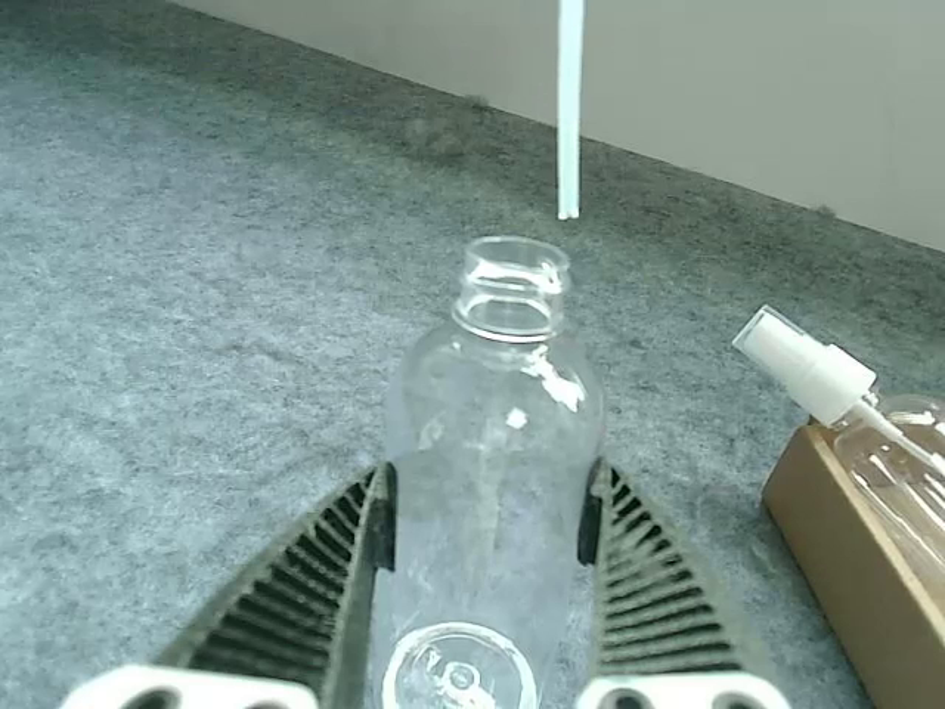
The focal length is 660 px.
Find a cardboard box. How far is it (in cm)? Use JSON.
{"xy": [883, 609], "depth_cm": 19.0}
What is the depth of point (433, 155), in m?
0.422
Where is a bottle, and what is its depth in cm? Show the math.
Position in the image: (496, 398)
Edge pixels: (397, 469), (586, 481)
Apparent size = √((586 - 397)² + (481 - 469)²) = 189 px
Physical size ≈ 3.4 cm
Depth = focal length × physical size / apparent size = 660 × 3.4 / 189 = 11.9 cm
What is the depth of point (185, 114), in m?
0.425
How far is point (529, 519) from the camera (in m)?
0.121
